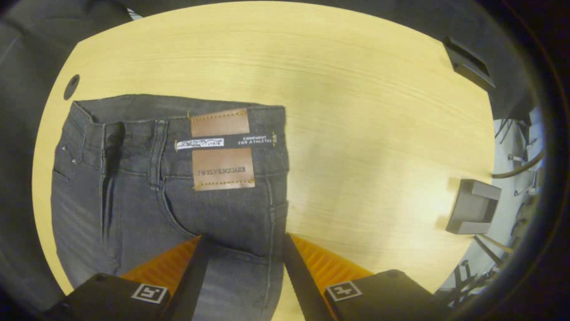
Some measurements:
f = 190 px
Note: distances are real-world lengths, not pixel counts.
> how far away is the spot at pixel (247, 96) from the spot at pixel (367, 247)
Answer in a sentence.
The estimated distance from the spot at pixel (247, 96) to the spot at pixel (367, 247) is 7.4in.
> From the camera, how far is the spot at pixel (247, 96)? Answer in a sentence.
The range from the camera to the spot at pixel (247, 96) is 5.8in.
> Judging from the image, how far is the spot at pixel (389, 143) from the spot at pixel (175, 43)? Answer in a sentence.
Between the spot at pixel (389, 143) and the spot at pixel (175, 43), the distance is 10.2in.
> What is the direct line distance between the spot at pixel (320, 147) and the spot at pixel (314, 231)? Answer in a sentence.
The spot at pixel (320, 147) and the spot at pixel (314, 231) sit about 3.0in from each other.
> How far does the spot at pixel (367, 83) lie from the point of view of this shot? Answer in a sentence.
The estimated depth of the spot at pixel (367, 83) from the camera is 6.0in.
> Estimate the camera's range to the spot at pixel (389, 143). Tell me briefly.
The depth at the spot at pixel (389, 143) is 5.9in.
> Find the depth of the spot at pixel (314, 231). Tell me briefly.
The spot at pixel (314, 231) sits 5.7in from the camera.
